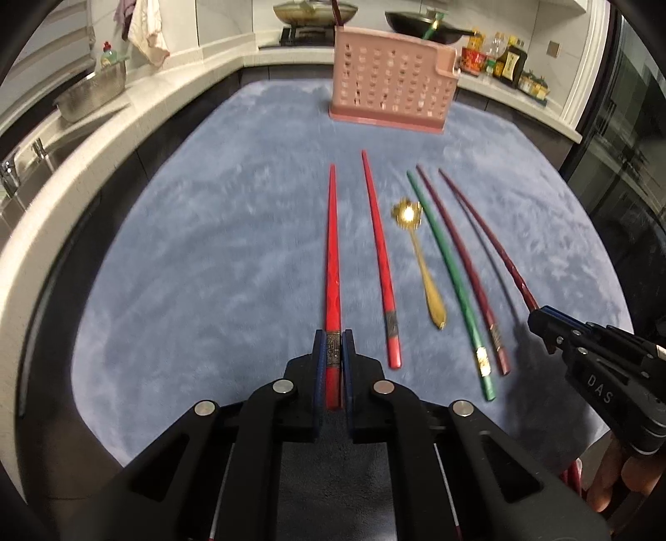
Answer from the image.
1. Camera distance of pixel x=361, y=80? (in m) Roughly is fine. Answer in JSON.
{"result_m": 0.28}
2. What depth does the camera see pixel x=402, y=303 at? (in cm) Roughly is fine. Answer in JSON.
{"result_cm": 18}
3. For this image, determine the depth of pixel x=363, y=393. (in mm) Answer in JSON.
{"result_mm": 79}
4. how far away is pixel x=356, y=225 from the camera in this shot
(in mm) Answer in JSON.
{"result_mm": 219}
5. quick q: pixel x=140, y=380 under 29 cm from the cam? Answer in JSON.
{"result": true}
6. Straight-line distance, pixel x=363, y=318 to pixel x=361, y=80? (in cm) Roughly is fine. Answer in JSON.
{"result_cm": 31}
